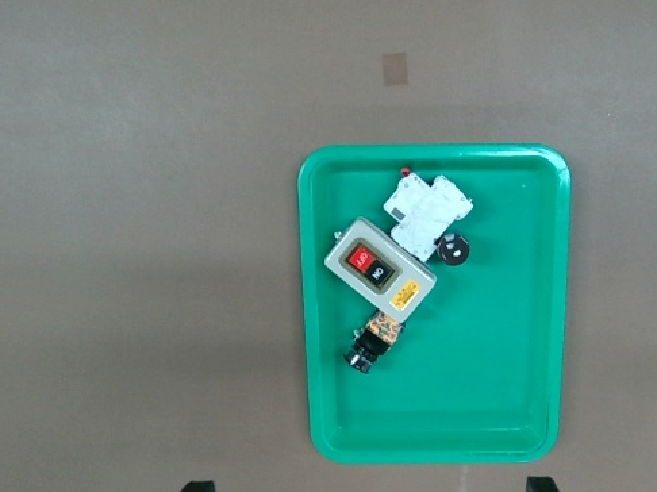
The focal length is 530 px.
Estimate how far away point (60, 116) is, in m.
0.52
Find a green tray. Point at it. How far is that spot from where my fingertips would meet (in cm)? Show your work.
Where the fingertips would meet: at (374, 489), depth ≈ 16.4 cm
Green tray: at (467, 387), depth ≈ 57.7 cm
Forward = object depth - fingertip depth = 57.7 - 16.4 = 41.3 cm
Right of the fingertips ≈ 7.6 cm
Down from the fingertips ≈ 4.4 cm
Straight-line distance = sqrt(forward^2 + right^2 + down^2) = sqrt(41.3^2 + 7.6^2 + 4.4^2) = 42.2 cm
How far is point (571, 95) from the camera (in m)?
0.52
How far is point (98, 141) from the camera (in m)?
0.53
